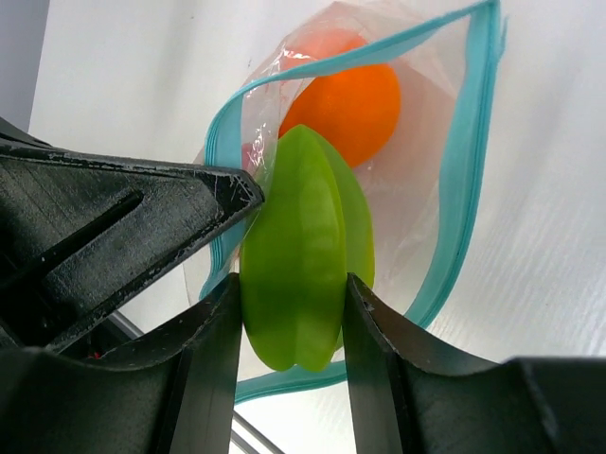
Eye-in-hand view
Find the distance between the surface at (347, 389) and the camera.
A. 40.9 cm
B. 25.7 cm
B.
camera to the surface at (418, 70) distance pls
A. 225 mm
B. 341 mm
A.
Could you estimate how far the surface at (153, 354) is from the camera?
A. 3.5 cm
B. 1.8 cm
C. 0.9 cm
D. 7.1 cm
D.
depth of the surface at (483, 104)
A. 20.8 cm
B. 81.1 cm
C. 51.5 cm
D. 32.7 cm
A.
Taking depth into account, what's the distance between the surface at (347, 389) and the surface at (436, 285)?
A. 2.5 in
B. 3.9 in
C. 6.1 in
B.
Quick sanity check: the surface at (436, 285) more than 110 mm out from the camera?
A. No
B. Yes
B.
